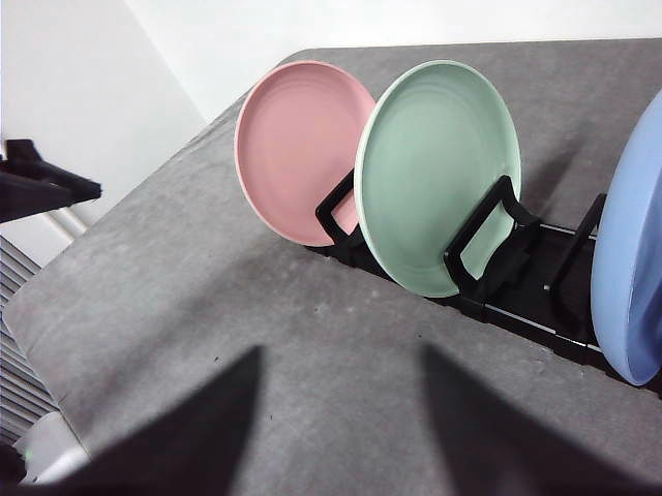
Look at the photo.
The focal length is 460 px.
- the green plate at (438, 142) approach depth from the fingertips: 12.6in
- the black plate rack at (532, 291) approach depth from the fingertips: 10.4in
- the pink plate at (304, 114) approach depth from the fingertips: 17.4in
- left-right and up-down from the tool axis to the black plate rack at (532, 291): 6.7in to the right / 4.5in down
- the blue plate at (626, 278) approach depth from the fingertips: 3.8in
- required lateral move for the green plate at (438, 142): right
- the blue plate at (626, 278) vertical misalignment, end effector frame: 0.9in down
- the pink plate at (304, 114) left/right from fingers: 1.5in to the left
